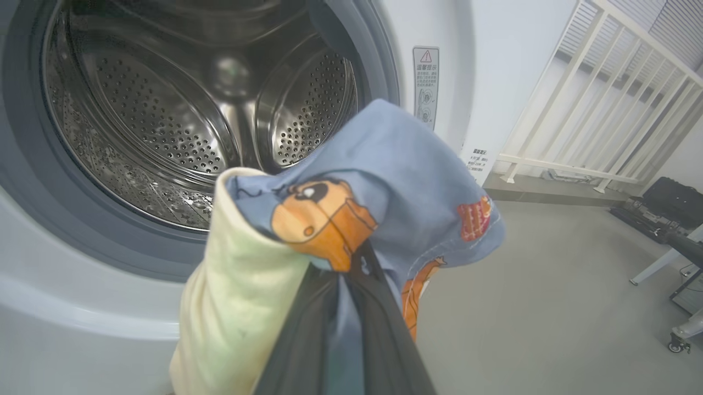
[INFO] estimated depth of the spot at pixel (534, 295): 93.8 cm
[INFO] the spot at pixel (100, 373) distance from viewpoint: 34.5 cm
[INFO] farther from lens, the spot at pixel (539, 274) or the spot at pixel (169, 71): the spot at pixel (539, 274)
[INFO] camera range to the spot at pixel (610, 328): 89.4 cm
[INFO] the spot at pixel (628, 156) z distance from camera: 175.3 cm
